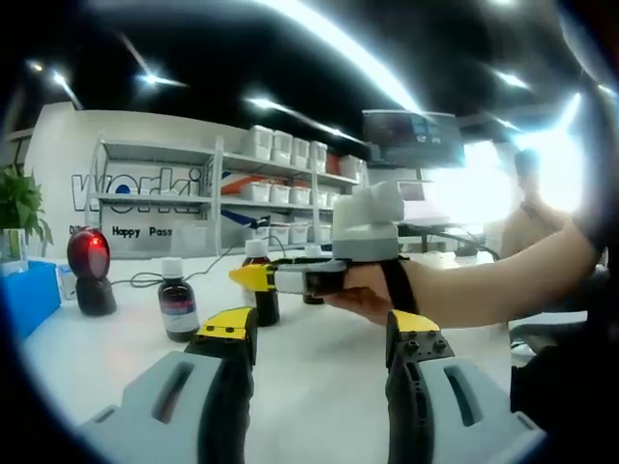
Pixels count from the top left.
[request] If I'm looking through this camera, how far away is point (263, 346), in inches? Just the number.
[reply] 7.7
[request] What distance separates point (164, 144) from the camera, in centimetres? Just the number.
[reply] 164.4
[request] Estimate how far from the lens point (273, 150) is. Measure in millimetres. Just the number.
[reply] 2729
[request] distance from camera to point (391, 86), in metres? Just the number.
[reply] 1.969
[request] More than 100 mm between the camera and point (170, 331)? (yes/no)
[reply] yes
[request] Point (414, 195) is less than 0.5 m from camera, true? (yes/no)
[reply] no
